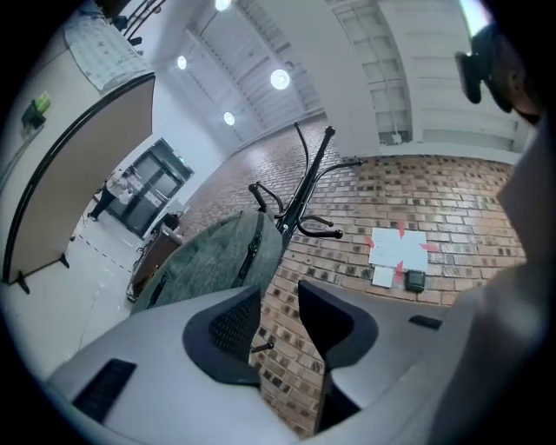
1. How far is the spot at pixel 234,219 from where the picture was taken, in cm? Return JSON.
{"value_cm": 15.9}
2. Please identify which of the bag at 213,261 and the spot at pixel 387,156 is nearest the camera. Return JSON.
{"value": "bag at 213,261"}
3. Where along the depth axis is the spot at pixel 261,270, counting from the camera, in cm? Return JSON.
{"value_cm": 14.7}
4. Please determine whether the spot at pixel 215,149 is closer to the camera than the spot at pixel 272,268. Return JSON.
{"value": false}
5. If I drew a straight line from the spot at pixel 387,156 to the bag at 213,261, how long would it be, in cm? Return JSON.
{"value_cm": 139.7}
